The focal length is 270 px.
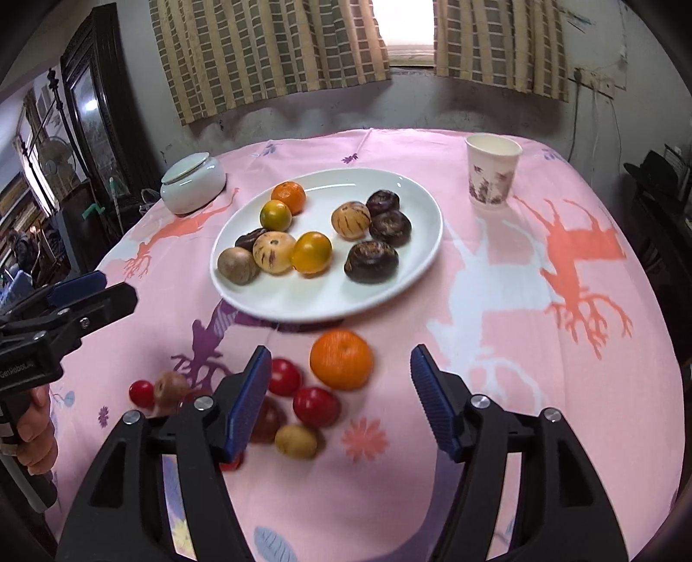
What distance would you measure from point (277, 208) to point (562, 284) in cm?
31.8

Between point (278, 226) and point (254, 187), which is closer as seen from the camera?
point (278, 226)

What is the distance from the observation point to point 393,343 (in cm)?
20.4

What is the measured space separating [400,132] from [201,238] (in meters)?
0.425

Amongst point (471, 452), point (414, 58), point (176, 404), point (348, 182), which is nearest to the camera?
point (471, 452)

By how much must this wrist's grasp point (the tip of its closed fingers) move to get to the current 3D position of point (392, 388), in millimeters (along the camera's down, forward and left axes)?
(40, 51, -36)

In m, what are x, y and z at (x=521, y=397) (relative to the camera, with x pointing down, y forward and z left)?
(0.083, 0.147, -0.130)

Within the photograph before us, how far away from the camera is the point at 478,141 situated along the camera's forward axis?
0.266 m

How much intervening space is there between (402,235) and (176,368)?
0.263m

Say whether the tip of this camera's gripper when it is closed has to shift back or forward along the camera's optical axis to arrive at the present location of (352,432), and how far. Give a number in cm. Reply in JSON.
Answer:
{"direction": "forward", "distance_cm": 3.4}

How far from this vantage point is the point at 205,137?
1.012 metres

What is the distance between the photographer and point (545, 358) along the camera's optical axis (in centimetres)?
15.8

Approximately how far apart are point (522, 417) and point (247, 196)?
17.45 inches

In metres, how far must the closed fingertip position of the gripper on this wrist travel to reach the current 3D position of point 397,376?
0.076

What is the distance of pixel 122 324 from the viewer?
269mm

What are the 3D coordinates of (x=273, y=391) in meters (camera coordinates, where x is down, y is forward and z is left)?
(0.080, 0.179, 0.050)

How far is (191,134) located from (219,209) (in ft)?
3.323

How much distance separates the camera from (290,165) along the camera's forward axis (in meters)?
0.447

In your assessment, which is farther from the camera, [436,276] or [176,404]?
[436,276]

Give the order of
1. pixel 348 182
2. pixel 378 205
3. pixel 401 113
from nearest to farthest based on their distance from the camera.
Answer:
pixel 378 205 → pixel 348 182 → pixel 401 113

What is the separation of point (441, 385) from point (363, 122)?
1.014 metres

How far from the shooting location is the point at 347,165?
40.7 centimetres

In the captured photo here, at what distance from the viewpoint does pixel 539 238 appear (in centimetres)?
23.6

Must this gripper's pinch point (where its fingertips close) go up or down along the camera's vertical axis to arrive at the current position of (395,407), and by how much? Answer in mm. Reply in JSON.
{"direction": "down", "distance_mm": 51}

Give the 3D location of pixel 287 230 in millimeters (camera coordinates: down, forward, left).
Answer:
(-64, 319, 67)

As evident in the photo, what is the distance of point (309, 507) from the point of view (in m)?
0.129

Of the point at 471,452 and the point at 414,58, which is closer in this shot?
the point at 471,452
